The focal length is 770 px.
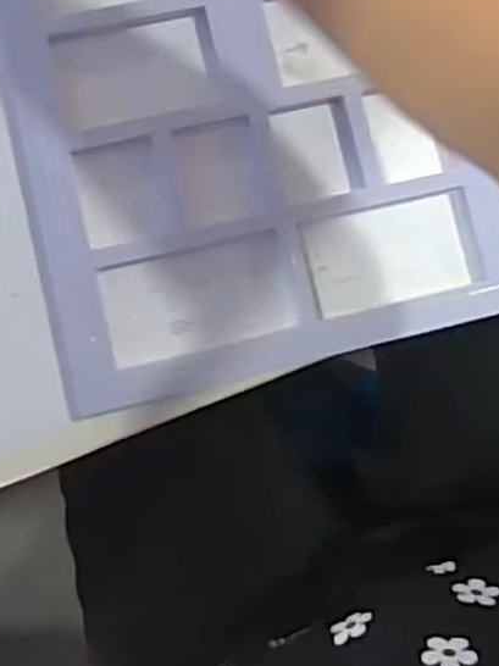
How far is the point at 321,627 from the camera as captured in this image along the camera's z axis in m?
0.304

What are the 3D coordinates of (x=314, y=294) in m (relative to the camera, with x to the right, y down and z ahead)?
(0.035, -0.023, 0.430)

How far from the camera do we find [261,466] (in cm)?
50.6

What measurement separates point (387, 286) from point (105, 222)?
16.2cm

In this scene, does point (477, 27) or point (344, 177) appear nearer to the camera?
point (477, 27)

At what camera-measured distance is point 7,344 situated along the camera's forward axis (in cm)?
40.7

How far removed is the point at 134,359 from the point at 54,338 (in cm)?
4.4

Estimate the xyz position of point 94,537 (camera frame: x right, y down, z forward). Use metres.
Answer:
(-0.098, 0.124, 0.495)

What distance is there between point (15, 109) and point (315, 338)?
0.206 meters

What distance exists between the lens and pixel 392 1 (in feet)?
0.945

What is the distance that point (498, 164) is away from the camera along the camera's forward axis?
0.301 m

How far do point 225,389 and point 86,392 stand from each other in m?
0.075

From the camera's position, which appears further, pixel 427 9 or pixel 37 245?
pixel 37 245

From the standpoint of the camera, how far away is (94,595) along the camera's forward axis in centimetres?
50.5

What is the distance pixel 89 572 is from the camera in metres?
0.502

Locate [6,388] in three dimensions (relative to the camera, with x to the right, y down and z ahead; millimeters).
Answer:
(-130, 28, 408)

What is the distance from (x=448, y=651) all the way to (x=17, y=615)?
0.920 m

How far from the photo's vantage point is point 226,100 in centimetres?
41.3

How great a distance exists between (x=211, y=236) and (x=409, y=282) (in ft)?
0.381

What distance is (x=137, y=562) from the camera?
49.3 cm
